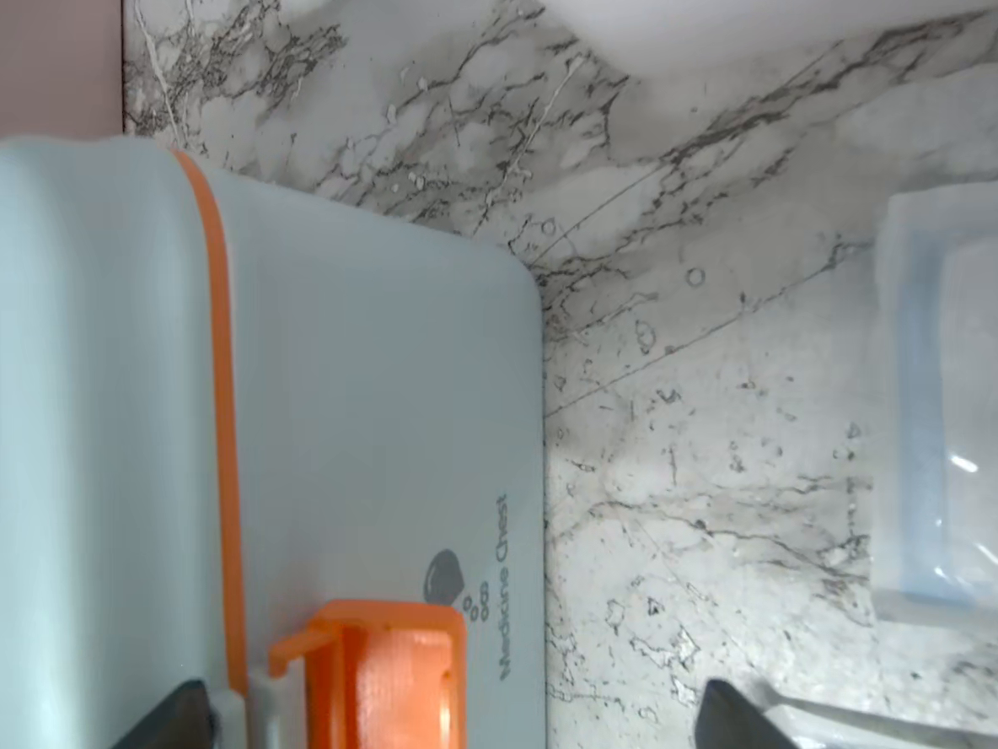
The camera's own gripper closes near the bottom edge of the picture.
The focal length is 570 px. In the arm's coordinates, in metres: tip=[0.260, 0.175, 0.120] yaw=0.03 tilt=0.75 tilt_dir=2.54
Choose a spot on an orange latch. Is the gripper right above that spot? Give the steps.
Orange latch: pixel (382, 652)
Where the gripper would land: (666, 554)
Offset right in the image ≈ -0.019 m
Offset up in the image ≈ 0.006 m (measured parallel to the ground, though from here the point appears below the landing spot)
Image right, in the arm's axes = (cos(yaw), sin(yaw)) = (cos(0.03), sin(0.03)) = (1.000, 0.030)
Image up, in the arm's axes = (-sin(yaw), cos(yaw)) = (-0.030, 1.000)
Move = offset right * image right + offset up * image up = -0.019 * (1.000, 0.030) + 0.006 * (-0.030, 1.000) = (-0.019, 0.005) m
Goal = tip + move = (0.260, 0.175) + (-0.019, 0.005) = (0.241, 0.180) m
Distance to move = sqrt((-0.019)^2 + 0.005^2) = 0.01965 m
Lined up (within 0.02 m)? 0.01965 < 0.02, so yes
